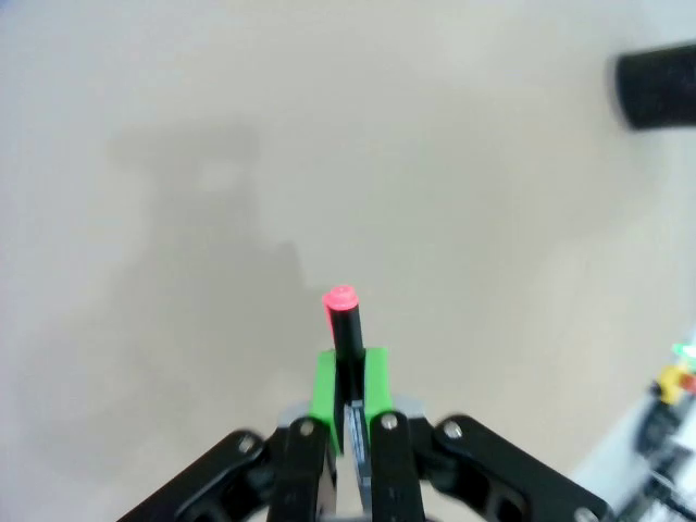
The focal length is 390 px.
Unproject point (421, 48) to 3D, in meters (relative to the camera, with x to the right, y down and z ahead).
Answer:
(0.044, -0.134, 0.212)

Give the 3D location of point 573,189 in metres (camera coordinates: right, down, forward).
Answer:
(0.175, -0.061, 0.270)

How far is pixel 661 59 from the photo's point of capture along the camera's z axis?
0.715ft

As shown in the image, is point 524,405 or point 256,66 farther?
point 524,405

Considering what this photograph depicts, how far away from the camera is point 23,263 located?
16.8 cm

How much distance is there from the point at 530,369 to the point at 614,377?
0.475 ft

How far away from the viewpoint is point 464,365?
0.267 metres

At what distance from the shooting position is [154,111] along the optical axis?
7.02 inches

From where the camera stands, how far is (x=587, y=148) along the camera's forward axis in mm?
268

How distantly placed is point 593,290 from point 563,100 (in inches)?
6.40

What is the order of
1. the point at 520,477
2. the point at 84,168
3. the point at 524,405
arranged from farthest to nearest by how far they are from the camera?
1. the point at 524,405
2. the point at 84,168
3. the point at 520,477

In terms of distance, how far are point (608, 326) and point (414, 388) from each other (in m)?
0.211

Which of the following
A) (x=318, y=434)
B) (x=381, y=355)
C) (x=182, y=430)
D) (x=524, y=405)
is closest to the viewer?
(x=318, y=434)

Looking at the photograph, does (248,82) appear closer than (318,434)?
No

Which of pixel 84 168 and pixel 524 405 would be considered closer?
pixel 84 168

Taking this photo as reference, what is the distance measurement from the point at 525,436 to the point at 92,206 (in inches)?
14.53

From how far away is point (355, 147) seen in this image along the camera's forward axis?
214mm

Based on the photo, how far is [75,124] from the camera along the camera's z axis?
0.165m

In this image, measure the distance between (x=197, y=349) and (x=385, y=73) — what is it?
0.630 feet

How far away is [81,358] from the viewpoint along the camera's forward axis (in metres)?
0.187

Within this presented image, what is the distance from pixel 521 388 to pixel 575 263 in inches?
4.38

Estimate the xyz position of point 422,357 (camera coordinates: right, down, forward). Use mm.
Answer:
(48, 59, 254)

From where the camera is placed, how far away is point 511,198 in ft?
0.828
